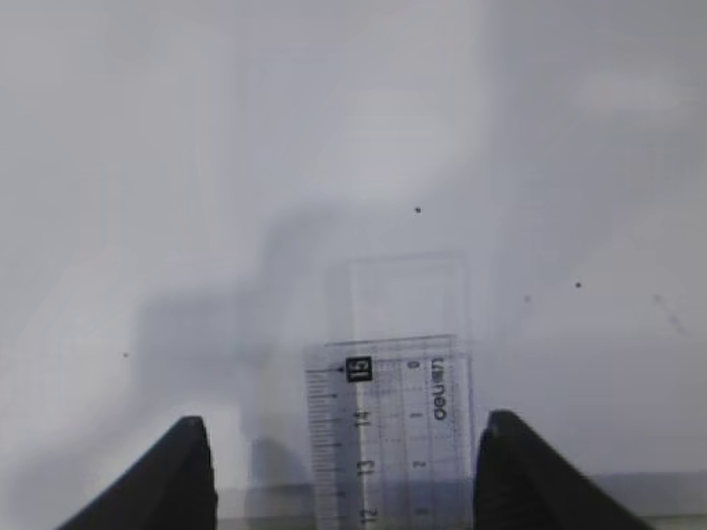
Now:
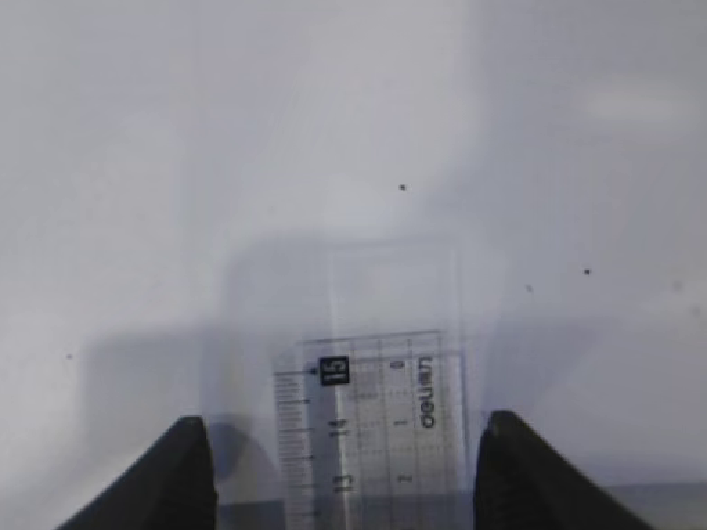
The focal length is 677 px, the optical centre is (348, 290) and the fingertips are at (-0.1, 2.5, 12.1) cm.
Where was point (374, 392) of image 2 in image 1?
[393, 388]
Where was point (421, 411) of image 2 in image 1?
[434, 405]
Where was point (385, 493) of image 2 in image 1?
[402, 477]
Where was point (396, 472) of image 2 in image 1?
[412, 458]
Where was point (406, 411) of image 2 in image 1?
[421, 405]
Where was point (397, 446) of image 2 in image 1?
[413, 435]
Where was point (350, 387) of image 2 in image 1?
[373, 383]
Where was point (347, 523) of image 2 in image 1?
[369, 503]
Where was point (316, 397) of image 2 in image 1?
[342, 392]
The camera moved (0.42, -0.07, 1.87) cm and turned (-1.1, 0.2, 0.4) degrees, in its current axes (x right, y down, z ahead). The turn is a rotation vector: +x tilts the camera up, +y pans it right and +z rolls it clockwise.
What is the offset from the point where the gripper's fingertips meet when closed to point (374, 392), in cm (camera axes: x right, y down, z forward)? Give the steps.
Match in image 1: (393, 388)
Lens distortion: small
Corrected for the turn = (393, 388) rotated by (1.1, -0.2, -0.4) degrees = (391, 374)
Shift in y = 374 − 392 = -18 px
Pixels from centre = 374 − 290 = 84 px
Depth = (focal length × move down − pixels from centre × move ahead) / shift = (677 × (-0.07) − 84 × 1.87) / (-18) = (-47.39 − 157.08) / (-18) = -204.47 / (-18) = 11.4 cm
Right of the camera = (x − centre x) × depth / focal length = (374 − 348) × 11.4 / 677 = 0.4 cm
Down from the camera = (y − centre y) × depth / focal length = (392 − 290) × 11.4 / 677 = 1.7 cm
Offset = (right, down, depth) − fingertips = (0.4, 1.7, 11.4) − (-0.1, 2.5, 12.1) = (0.5, -0.8, -0.7) cm
Between the fingers? maybe
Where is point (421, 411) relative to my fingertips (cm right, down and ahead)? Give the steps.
Match in image 1: (434, 405)
Lens distortion: small
Corrected for the turn = (434, 405) rotated by (1.1, -0.2, -0.4) degrees = (432, 391)
Shift in y = 391 − 411 = -20 px
Pixels from centre = 391 − 290 = 101 px
Depth = (focal length × move down − pixels from centre × move ahead) / shift = (677 × (-0.07) − 101 × 1.87) / (-20) = (-47.39 − 188.87) / (-20) = -236.26 / (-20) = 11.8 cm
Right of the camera = (x − centre x) × depth / focal length = (421 − 348) × 11.8 / 677 = 1.3 cm
Down from the camera = (y − centre y) × depth / focal length = (411 − 290) × 11.8 / 677 = 2.1 cm
Offset = (right, down, depth) − fingertips = (1.3, 2.1, 11.8) − (-0.1, 2.5, 12.1) = (1.4, -0.4, -0.3) cm
Between the fingers? yes
